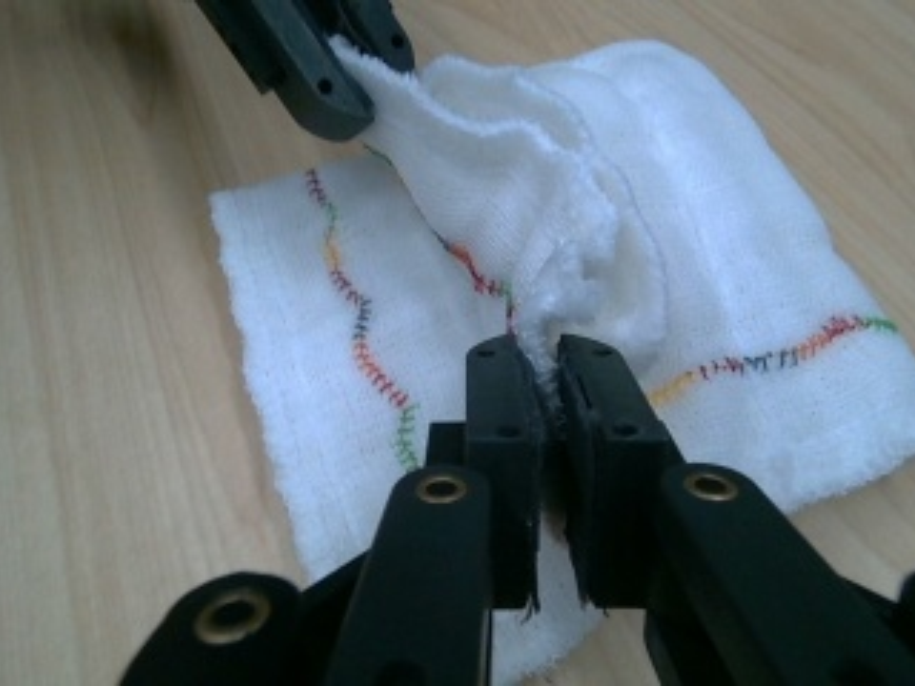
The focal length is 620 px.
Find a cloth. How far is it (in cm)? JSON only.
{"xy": [570, 198], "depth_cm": 10.4}
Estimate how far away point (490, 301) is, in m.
0.130
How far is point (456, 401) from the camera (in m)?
0.134
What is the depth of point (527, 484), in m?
0.074
